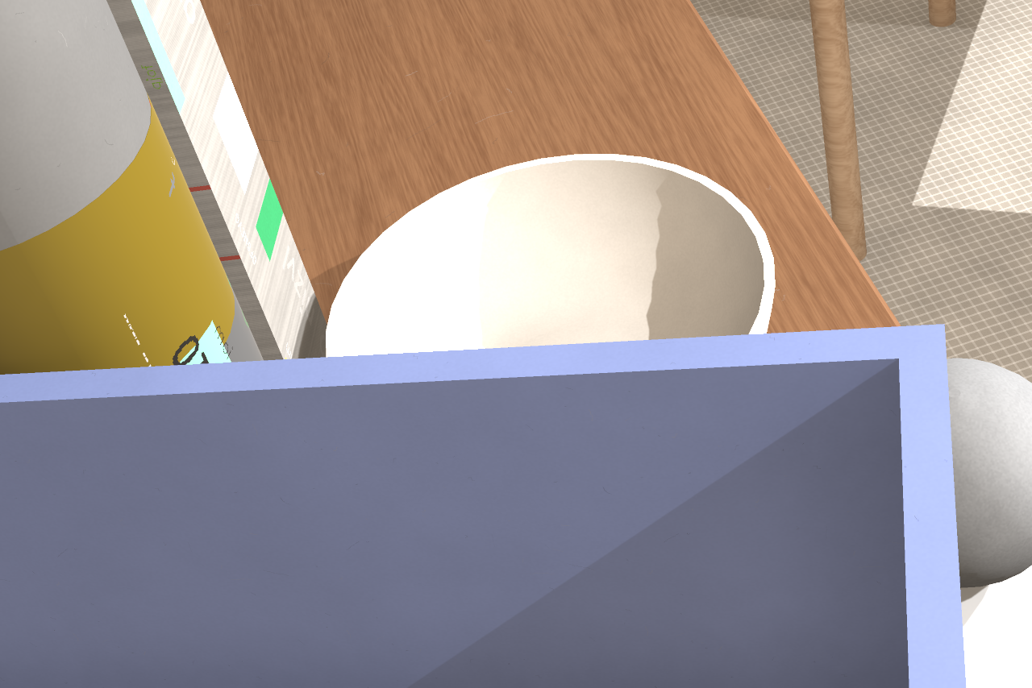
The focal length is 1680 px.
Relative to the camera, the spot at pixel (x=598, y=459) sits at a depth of 355 millimetres.
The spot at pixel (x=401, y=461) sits 364 millimetres from the camera.
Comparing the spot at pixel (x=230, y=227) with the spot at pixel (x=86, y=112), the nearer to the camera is the spot at pixel (x=86, y=112).
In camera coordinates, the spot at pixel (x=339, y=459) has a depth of 367 millimetres.
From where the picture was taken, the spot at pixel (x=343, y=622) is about 410 millimetres away.
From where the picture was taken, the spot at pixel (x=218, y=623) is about 418 millimetres away.
